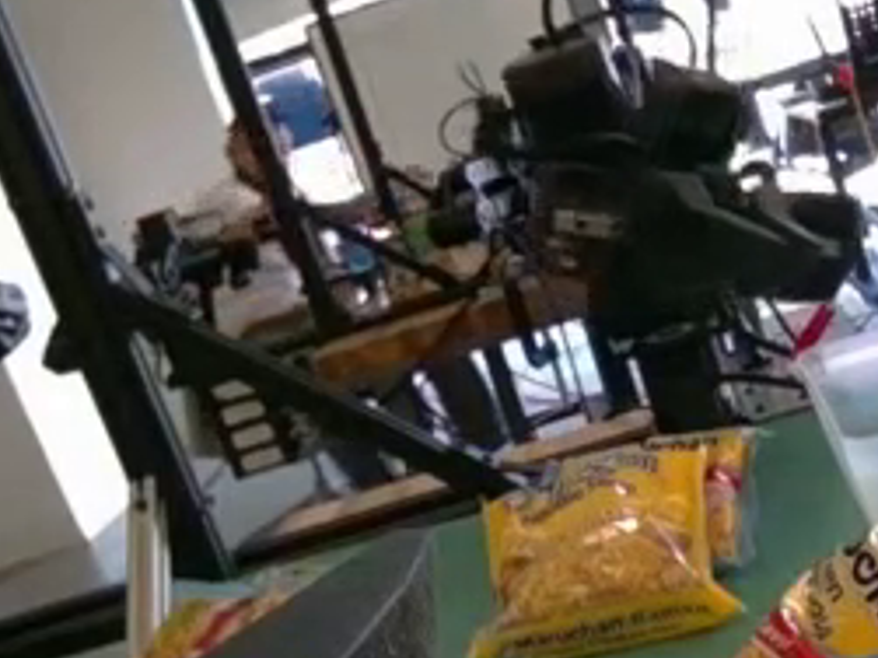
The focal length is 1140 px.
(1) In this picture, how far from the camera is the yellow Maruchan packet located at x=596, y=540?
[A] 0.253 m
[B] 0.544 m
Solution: [B]
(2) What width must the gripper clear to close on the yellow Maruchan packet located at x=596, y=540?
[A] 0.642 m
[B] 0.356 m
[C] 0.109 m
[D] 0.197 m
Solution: [C]
